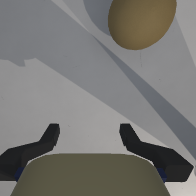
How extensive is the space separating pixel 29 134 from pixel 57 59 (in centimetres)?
15.2

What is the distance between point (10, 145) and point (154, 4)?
303 mm

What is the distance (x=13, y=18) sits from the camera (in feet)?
0.476

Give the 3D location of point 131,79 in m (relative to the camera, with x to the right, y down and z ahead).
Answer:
(0.050, -0.028, 0.189)

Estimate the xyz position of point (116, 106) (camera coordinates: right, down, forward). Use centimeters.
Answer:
(3.0, 1.4, 20.7)

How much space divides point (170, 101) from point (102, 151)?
15.5 centimetres

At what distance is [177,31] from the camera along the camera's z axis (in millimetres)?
168

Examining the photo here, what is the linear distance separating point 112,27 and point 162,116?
6.77 inches

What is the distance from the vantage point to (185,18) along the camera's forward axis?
6.41 inches

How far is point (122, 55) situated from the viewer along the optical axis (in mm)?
174

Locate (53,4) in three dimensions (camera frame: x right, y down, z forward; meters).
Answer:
(-0.055, -0.114, 0.144)

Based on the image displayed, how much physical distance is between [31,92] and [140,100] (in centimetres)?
17.7

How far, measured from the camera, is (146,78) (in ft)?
0.627

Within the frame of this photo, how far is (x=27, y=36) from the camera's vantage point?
0.154 m

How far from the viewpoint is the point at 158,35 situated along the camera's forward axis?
118mm

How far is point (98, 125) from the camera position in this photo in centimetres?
22.0

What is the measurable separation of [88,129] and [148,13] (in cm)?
18.5

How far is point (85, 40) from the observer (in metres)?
0.163
